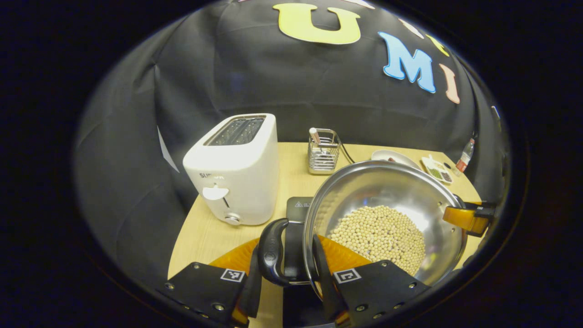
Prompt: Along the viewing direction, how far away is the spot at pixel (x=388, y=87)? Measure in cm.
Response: Approximately 41.2 cm.

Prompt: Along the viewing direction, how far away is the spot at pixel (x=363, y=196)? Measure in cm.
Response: Approximately 23.1 cm.

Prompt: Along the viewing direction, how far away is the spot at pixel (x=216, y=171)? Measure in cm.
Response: Approximately 15.2 cm.

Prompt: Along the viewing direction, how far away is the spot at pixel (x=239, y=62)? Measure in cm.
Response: Approximately 35.2 cm.

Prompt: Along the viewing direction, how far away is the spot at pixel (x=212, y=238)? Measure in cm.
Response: Approximately 21.6 cm.

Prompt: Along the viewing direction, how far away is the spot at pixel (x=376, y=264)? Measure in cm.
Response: Approximately 6.3 cm.

